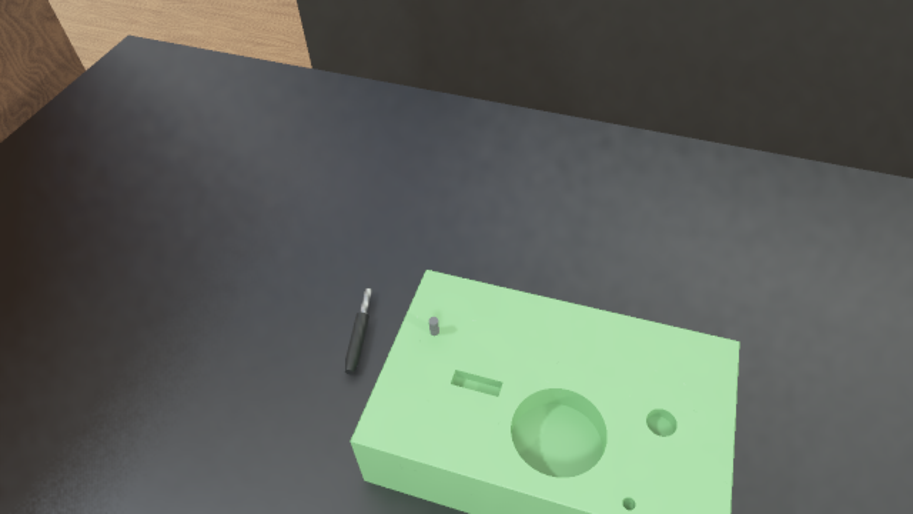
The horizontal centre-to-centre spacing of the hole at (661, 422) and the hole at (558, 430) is 4.3cm.
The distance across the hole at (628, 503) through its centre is 0.5cm.
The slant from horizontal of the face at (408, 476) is 90 degrees.
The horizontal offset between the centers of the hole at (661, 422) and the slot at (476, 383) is 7.8cm.
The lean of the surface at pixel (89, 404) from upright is 90 degrees.
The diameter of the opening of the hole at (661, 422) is 1.2cm.
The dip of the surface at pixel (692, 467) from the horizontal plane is 0 degrees.
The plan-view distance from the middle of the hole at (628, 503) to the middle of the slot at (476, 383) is 7.7cm.
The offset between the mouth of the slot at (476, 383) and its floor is 0.6cm.
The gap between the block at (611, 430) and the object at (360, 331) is 2.6cm.
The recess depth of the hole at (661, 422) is 0.7cm.
